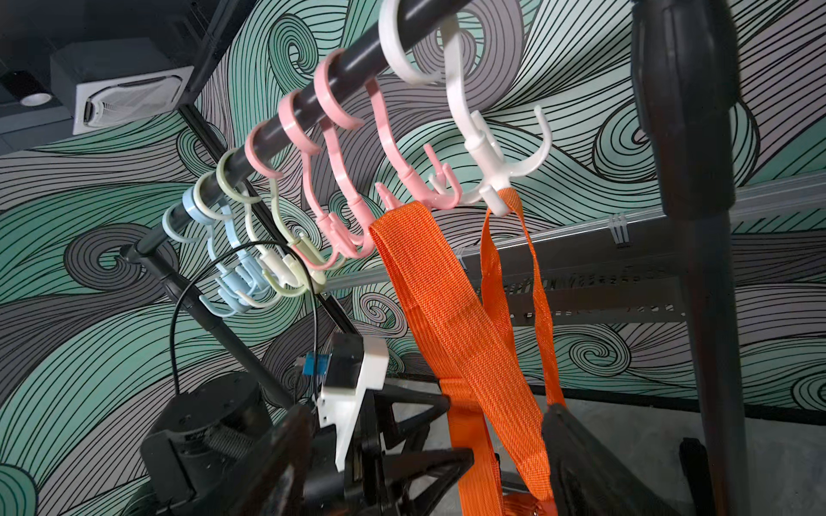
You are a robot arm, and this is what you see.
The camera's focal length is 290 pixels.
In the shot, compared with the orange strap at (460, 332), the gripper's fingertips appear lower.
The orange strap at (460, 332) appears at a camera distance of 20 cm.
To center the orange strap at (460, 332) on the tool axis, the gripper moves 3 cm right and 4 cm down.
